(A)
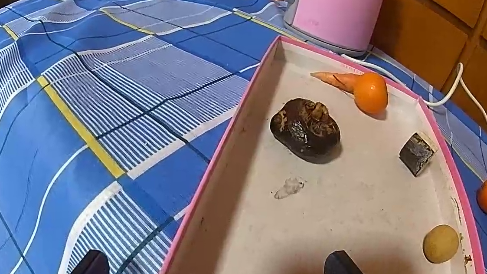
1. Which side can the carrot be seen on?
Right.
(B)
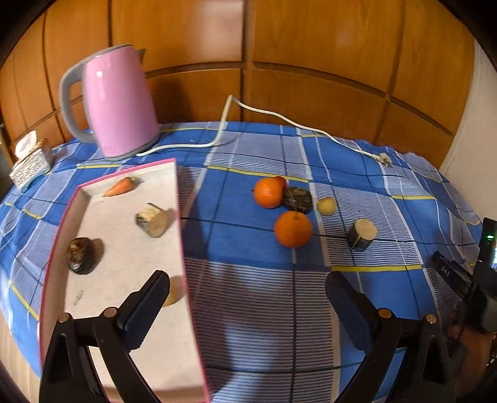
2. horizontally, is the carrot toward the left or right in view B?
Left.
